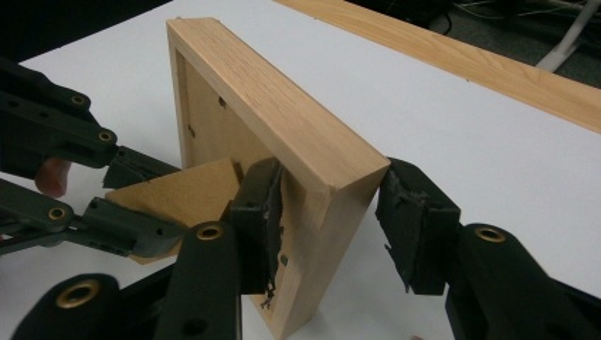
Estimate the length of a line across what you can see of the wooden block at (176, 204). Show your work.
Real size ≈ 2.3 cm
Edges: (168, 175), (182, 224)
Apparent size = √((182 - 168)² + (224 - 175)²) = 51 px
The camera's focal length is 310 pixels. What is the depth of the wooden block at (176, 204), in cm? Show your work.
Depth = focal length × real size / apparent size = 310 × 2.3 / 51 = 14.0 cm
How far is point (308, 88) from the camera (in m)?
0.30
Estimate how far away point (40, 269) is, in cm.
20.1
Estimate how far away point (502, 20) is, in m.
1.54
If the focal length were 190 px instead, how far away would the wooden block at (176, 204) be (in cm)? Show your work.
Depth = focal length × real size / apparent size = 190 × 2.3 / 51 = 8.6 cm
